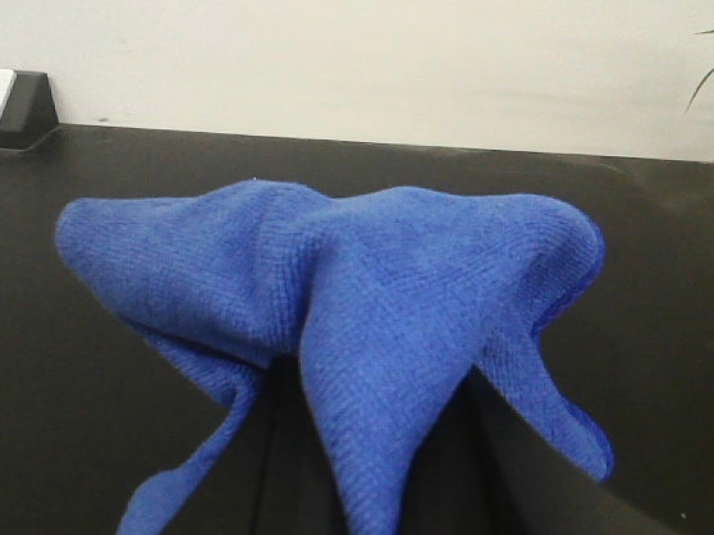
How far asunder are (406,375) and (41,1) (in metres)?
0.831

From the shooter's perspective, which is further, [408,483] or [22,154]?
[22,154]

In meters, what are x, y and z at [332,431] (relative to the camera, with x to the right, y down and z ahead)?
(-0.003, 0.022, 0.088)

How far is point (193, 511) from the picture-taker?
7.5 centimetres

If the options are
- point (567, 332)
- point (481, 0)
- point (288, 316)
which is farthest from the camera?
point (481, 0)

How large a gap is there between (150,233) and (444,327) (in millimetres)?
55

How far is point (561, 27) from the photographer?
2.454 ft

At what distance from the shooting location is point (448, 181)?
0.743 meters

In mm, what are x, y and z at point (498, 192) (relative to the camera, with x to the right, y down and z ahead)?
(165, -88, 733)

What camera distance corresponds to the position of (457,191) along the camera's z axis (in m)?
0.729

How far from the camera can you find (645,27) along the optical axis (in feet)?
2.447

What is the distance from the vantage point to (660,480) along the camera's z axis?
0.383m

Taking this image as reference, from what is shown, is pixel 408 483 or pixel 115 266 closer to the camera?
pixel 408 483

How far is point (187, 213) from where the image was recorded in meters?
0.117

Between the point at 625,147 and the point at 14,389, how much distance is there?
748mm

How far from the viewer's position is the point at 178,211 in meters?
0.118

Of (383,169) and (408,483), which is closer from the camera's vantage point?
(408,483)

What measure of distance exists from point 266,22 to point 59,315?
0.437 m

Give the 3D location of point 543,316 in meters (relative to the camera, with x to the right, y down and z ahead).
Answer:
(0.038, 0.010, 0.131)

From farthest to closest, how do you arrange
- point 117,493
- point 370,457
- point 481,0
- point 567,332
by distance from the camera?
point 481,0 → point 567,332 → point 117,493 → point 370,457

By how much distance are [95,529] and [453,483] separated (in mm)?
324

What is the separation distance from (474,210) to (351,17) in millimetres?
699

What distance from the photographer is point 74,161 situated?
2.430 ft
